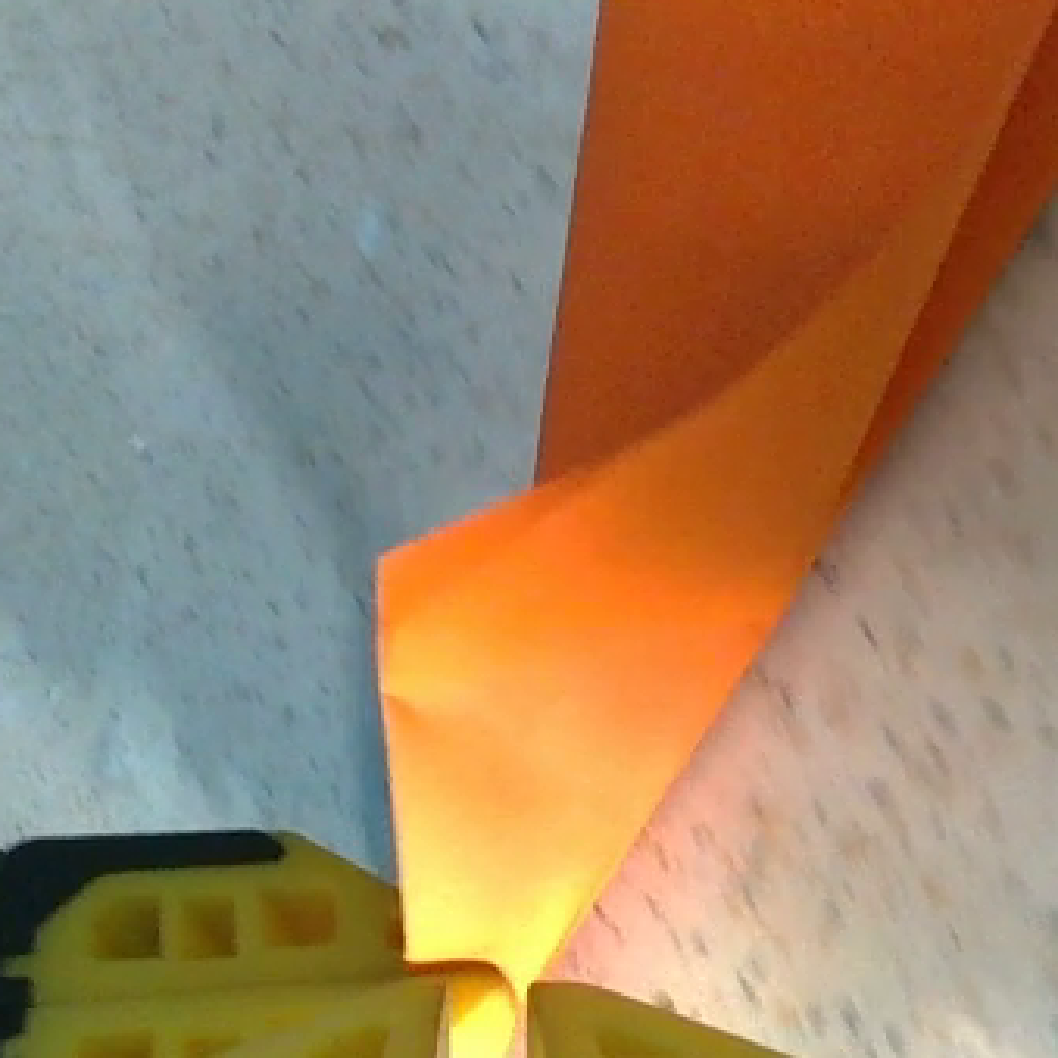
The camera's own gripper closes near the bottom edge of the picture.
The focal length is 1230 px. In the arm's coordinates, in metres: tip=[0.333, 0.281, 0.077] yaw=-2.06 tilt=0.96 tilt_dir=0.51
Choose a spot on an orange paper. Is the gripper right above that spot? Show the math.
Orange paper: pixel (872, 32)
Spot straight below the gripper: (950, 897)
Gap right in the picture ~ -0.002 m
Gap up in the picture ~ 0.094 m
Picture right, in the arm's axes = (cos(yaw), sin(yaw)) = (cos(-2.06), sin(-2.06)) = (-0.470, -0.883)
Picture up, in the arm's axes = (-sin(yaw), cos(yaw)) = (0.883, -0.470)
Move = gap right * picture right + gap up * picture up = -0.002 * (-0.470, -0.883) + 0.094 * (0.883, -0.470) = (0.084, -0.042) m
Goal = tip + move = (0.333, 0.281) + (0.084, -0.042) = (0.417, 0.239) m
Length of the move = sqrt(0.084**2 + (-0.042)**2) = 0.094 m
Lined up (within 0.02 m)? 0.094 >= 0.02, so no
